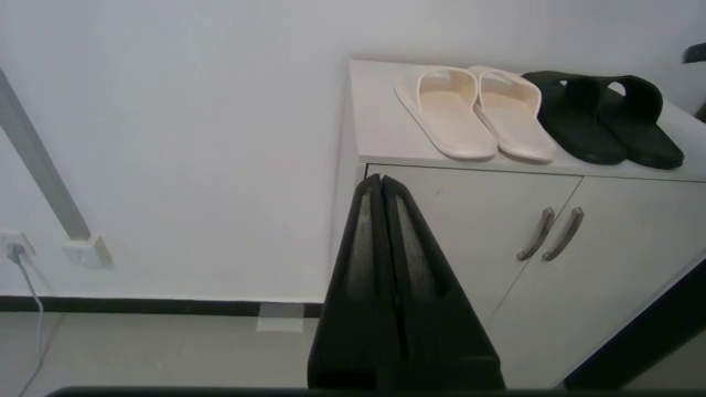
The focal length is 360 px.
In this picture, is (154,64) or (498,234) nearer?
(498,234)

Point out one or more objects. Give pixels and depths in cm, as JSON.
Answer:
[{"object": "cabinet", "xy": [442, 210], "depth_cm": 46.0}]

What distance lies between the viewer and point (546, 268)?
56.1cm

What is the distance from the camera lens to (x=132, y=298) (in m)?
1.027

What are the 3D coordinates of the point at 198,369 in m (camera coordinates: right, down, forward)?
(-0.426, 0.461, 0.993)

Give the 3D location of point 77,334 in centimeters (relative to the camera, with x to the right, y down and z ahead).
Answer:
(-77.8, 37.1, 101.3)

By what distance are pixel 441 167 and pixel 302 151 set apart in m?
0.398

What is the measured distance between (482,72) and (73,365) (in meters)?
1.212

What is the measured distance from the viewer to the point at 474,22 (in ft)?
2.046

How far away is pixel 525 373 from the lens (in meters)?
0.825

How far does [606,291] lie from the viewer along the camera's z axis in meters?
0.608

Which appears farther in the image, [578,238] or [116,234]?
[116,234]

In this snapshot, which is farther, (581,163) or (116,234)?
(116,234)

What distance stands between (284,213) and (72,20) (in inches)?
20.37

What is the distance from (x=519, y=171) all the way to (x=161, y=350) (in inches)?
41.20

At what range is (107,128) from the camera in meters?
0.695

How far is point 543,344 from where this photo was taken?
731 mm

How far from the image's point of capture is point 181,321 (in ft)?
3.519
